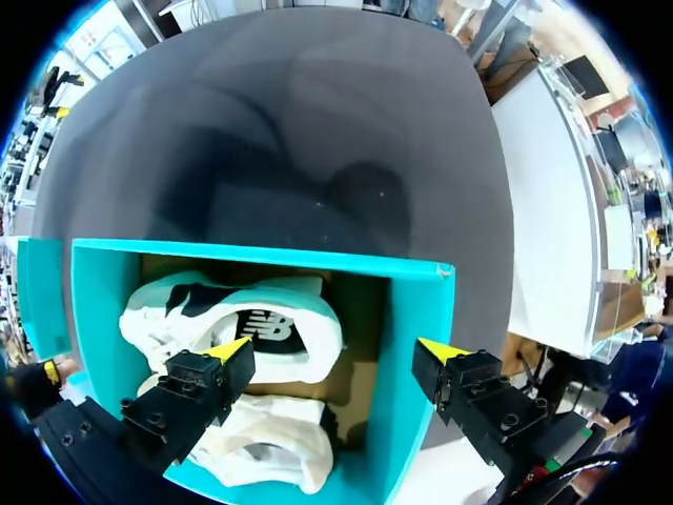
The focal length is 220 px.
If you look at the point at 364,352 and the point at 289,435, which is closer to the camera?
the point at 289,435

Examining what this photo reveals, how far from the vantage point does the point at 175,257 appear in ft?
0.804

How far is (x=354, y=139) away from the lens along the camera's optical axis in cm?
27.4

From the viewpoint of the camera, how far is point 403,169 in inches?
10.91

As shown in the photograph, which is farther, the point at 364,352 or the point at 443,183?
the point at 443,183

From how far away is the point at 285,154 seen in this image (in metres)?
0.267

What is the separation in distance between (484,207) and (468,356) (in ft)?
0.992

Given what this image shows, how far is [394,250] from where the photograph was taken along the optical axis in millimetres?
272

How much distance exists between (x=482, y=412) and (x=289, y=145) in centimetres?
31.6

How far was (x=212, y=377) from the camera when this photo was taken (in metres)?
0.063

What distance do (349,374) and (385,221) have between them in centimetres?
20.0

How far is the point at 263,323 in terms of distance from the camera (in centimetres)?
20.7

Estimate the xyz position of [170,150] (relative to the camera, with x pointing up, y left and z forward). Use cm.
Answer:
(17.1, 26.4, 25.6)

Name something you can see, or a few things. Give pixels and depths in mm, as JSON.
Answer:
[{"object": "box", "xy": [406, 363], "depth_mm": 178}]

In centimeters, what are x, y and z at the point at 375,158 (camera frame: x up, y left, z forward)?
(13.3, -5.5, 27.5)

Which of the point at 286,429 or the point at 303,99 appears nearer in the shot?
the point at 286,429

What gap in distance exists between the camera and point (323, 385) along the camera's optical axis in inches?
9.98

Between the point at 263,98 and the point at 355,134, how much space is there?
0.522 ft
